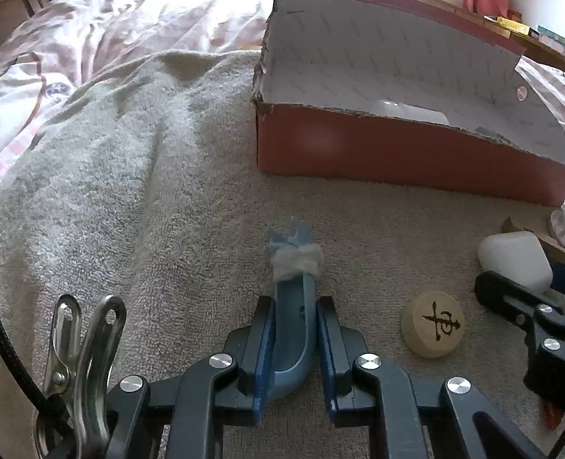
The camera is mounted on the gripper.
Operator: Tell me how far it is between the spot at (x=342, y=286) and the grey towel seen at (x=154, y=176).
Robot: Roughly 11.9 cm.
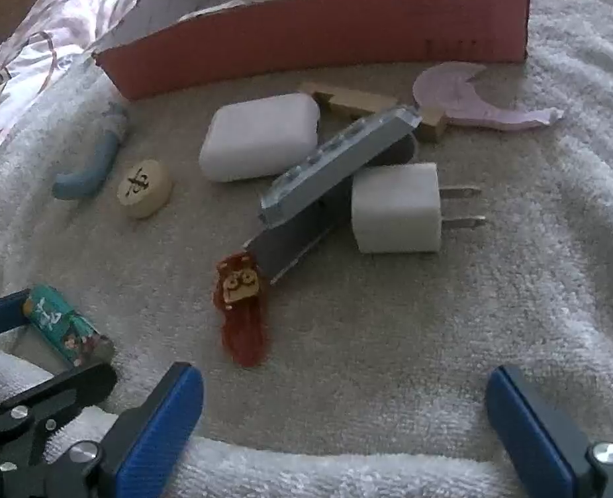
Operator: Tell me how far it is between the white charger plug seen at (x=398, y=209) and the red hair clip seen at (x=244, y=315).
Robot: Roughly 6.4 cm.
